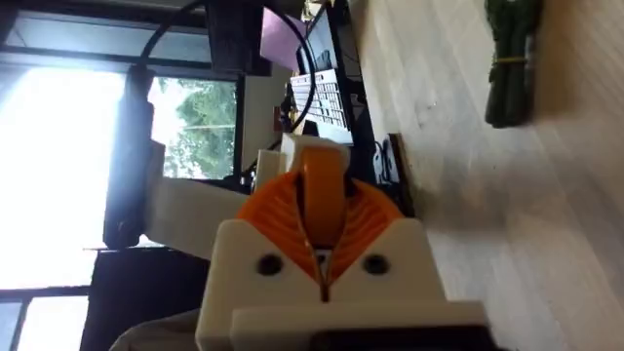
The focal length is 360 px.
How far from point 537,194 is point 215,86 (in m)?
3.820

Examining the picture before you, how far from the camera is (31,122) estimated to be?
10.028ft

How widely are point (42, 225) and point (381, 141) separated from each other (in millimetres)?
3100

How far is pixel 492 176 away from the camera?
0.295 meters

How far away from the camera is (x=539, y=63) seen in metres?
0.254

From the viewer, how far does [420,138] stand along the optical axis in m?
0.421

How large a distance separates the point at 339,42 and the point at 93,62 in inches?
144.07

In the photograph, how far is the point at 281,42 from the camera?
194.6 cm

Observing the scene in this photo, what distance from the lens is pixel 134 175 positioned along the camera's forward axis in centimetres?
29.4

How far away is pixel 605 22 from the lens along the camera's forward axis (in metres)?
0.210

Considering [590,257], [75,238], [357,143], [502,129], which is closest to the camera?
[590,257]

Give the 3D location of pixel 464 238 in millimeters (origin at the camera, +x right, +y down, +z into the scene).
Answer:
(136, 62, 327)

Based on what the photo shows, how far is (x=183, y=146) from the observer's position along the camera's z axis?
3482 mm

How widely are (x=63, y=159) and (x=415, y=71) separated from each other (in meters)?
3.385

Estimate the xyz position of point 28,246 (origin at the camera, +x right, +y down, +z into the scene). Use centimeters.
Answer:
(-211.4, 55.5, 262.5)

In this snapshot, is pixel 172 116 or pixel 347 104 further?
pixel 172 116

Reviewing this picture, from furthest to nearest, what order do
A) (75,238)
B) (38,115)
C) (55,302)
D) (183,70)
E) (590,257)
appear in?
1. (183,70)
2. (38,115)
3. (75,238)
4. (55,302)
5. (590,257)

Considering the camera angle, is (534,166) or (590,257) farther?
(534,166)

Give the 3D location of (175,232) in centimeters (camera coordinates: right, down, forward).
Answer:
(-11.5, 5.1, 29.3)

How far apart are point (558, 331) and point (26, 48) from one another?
4437 millimetres

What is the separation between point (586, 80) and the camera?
0.719 ft

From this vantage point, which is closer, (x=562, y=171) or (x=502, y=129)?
(x=562, y=171)

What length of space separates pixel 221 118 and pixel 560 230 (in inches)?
142.30
